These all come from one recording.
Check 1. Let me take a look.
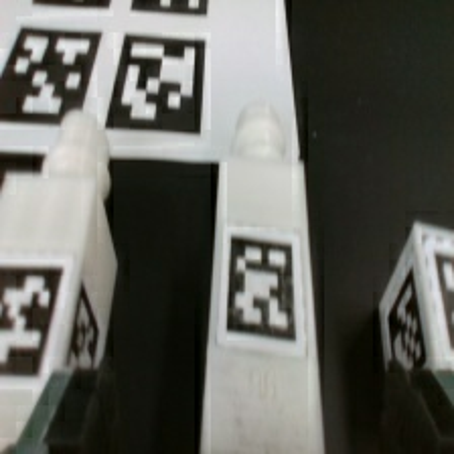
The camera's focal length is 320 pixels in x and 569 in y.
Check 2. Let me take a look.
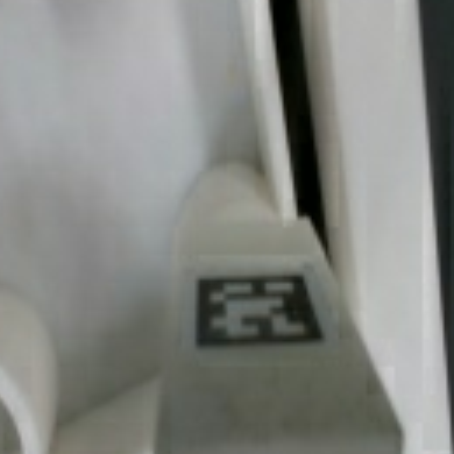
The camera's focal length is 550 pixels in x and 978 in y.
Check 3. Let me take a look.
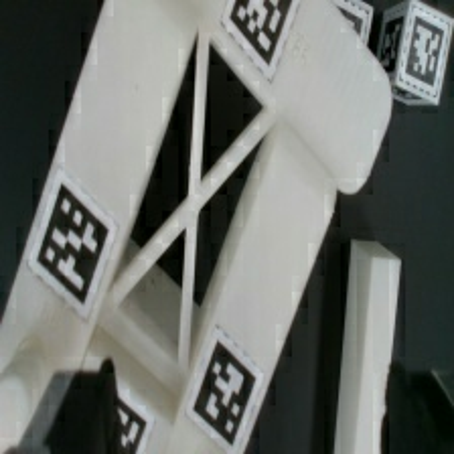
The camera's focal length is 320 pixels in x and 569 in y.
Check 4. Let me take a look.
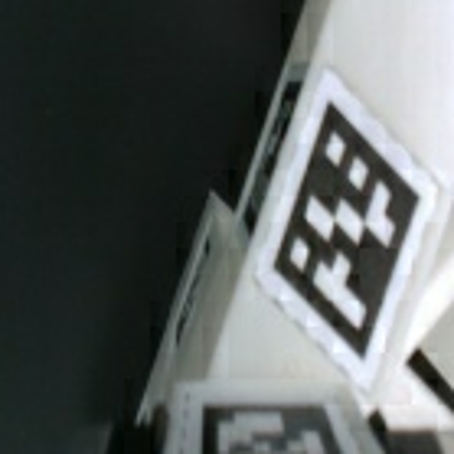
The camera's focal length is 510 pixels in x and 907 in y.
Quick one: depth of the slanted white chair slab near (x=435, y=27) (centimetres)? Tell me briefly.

Looks like 8.9cm.

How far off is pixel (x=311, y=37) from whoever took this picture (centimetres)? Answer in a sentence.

It's roughly 9.5cm from the lens.

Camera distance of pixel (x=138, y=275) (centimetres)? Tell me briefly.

Maybe 19.2cm.

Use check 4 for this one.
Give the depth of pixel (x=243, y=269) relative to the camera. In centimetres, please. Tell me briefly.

9.2cm or so.

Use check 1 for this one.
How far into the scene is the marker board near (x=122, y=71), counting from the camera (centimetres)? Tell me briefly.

Depth: 17.9cm.

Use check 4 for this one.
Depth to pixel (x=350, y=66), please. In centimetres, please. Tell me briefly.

Close to 8.9cm.

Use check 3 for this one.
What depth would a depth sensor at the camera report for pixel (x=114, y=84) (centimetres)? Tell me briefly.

12.0cm or so.

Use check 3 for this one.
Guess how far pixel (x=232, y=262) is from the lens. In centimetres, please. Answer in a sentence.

The camera is 13.1cm from pixel (x=232, y=262).

